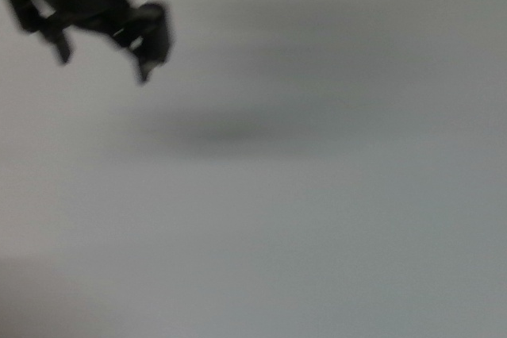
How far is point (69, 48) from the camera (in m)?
0.711
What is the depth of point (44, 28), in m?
0.658
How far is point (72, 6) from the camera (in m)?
0.576
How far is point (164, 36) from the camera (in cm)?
65.8
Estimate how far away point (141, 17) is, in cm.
61.8
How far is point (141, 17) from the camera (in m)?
0.619
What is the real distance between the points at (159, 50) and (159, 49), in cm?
0.1
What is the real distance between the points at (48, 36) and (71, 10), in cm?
10.1
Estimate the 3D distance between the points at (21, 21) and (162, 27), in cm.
13.6
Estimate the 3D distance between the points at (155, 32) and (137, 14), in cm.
2.1
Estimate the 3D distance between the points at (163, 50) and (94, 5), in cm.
9.0
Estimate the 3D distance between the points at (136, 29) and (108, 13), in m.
0.044
